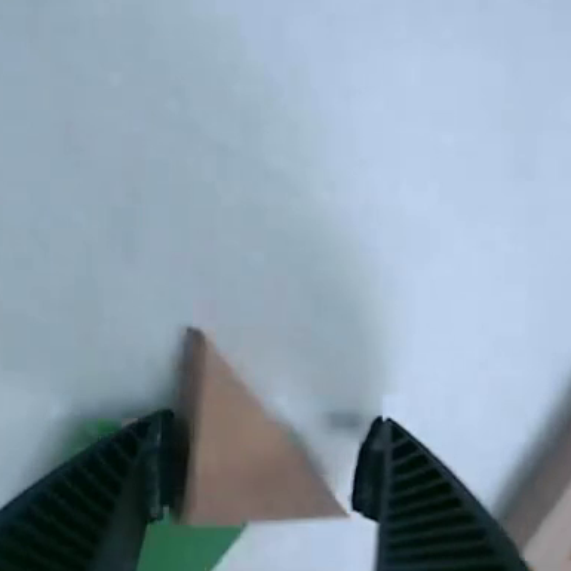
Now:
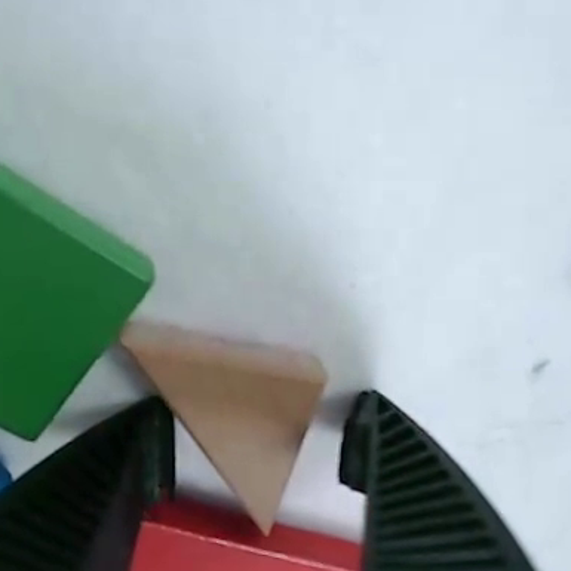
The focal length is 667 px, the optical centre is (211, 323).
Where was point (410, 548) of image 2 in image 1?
on the gripper
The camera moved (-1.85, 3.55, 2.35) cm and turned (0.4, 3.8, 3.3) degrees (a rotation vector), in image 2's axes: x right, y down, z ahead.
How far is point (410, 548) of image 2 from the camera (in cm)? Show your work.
Same point in image 1: it moves with the camera, so can't triangulate
Depth ≈ 9.0 cm
